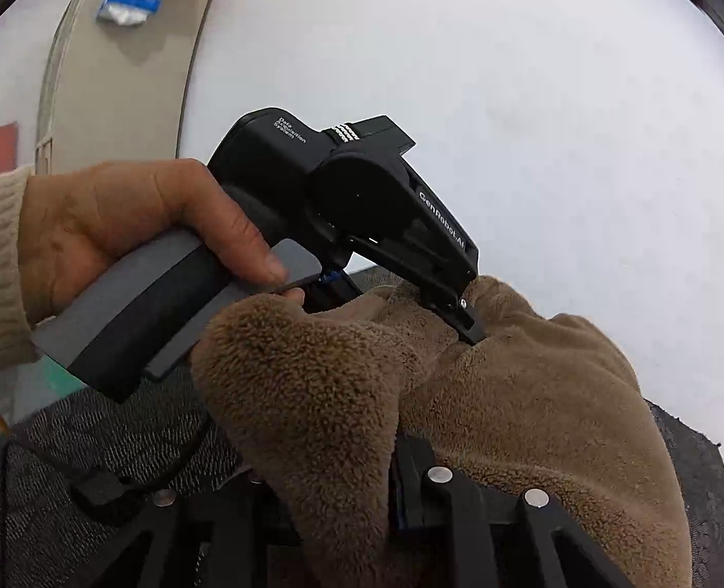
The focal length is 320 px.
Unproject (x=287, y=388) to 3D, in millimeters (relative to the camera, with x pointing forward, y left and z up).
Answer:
(60, 15, -18)

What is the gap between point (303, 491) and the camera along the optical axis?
0.06 m

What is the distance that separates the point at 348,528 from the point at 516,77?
69.8 centimetres

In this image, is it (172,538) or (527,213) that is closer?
(172,538)

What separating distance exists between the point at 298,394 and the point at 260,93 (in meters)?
0.63

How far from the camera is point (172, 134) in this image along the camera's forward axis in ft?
2.10

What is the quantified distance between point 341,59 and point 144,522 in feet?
2.12

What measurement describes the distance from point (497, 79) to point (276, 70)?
413 millimetres

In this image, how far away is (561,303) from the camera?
603 mm

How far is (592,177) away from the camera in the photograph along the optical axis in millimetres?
488

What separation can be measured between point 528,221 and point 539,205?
4.3 centimetres

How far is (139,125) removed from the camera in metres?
0.60

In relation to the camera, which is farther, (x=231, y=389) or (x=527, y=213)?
(x=527, y=213)

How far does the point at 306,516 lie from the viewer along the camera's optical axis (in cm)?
5.9

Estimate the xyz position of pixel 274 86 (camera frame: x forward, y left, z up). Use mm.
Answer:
(493, 158, 396)

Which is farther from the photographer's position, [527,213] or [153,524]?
[527,213]

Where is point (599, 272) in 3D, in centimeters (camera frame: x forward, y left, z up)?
(54.0, -49.9, 5.9)

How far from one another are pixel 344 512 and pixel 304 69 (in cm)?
62.8

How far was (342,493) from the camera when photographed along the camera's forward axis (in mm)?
60

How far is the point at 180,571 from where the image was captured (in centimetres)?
4.2

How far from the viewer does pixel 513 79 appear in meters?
0.47
